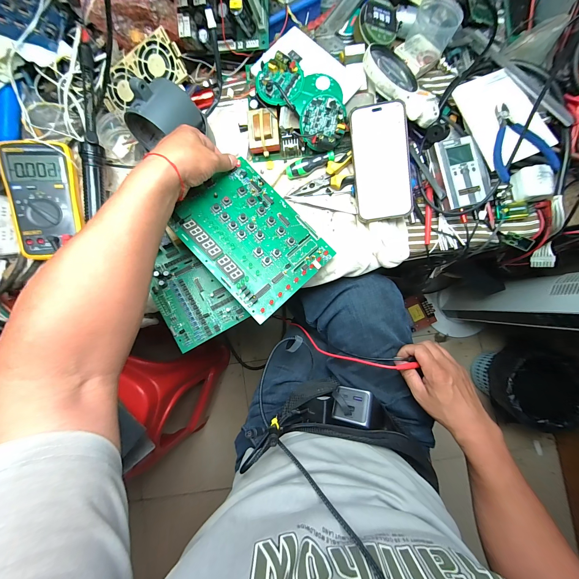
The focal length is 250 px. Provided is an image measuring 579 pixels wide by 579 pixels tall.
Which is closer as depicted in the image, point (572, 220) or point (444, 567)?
point (444, 567)

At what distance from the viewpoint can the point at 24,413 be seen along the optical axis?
167 mm

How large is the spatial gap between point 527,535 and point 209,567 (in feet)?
1.261

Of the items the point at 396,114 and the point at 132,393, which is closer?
the point at 396,114

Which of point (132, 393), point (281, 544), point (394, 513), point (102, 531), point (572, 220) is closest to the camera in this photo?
point (102, 531)

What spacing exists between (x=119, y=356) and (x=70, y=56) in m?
0.467

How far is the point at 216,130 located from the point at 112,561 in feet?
1.676

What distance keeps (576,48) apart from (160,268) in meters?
0.635

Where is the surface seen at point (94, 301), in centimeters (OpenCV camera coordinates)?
(-16.2, 1.0, 20.7)

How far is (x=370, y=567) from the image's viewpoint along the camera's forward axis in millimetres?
190

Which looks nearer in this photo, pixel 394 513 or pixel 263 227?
pixel 394 513

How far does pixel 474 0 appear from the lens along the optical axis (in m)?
0.373

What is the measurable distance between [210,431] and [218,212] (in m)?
1.006

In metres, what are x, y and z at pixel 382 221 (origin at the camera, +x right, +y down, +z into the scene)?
(0.143, -0.104, 0.383)

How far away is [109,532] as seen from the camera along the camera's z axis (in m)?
0.154

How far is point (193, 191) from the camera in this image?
360 millimetres

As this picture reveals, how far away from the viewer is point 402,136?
35.7cm

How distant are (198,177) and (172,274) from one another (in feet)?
0.494

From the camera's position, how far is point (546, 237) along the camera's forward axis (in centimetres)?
39.1

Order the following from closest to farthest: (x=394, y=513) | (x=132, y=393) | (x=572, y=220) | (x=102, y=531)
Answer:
1. (x=102, y=531)
2. (x=394, y=513)
3. (x=572, y=220)
4. (x=132, y=393)

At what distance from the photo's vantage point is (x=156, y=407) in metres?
0.642

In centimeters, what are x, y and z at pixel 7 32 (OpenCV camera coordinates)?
(-40.7, -37.2, 36.0)

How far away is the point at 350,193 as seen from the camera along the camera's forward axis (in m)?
0.393
